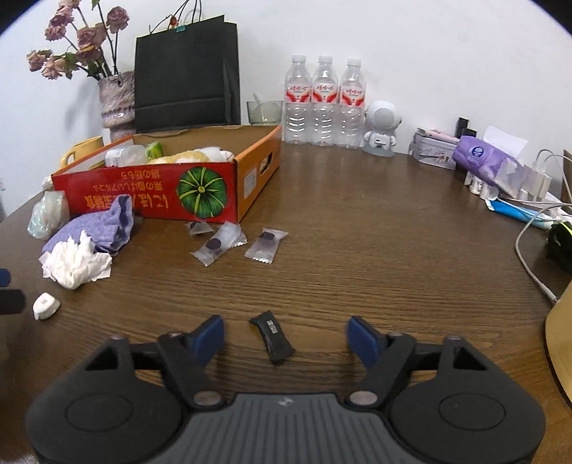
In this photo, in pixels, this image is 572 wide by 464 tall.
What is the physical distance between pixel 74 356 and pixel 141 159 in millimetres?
364

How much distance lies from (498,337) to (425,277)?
0.09m

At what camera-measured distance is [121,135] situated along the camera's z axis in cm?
56.6

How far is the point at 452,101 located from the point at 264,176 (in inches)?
22.24

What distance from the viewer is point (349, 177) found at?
414 mm

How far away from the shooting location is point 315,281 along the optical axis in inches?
8.39

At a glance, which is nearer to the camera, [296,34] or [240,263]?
[240,263]

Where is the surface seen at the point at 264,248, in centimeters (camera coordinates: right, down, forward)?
(-2.0, -0.8, 23.8)

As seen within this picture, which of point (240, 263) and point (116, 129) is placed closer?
point (240, 263)

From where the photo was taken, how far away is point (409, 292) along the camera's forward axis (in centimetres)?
20.2

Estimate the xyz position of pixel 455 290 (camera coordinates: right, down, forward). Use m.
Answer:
(0.150, 0.030, 0.203)

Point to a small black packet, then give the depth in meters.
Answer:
(273, 336), 0.162 meters

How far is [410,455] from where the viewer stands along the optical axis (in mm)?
36

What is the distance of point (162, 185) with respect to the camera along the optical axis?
261 mm

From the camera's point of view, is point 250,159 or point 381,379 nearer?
point 381,379

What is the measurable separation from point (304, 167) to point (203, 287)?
320mm

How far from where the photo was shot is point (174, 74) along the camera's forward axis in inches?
18.26

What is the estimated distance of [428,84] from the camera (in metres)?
0.49
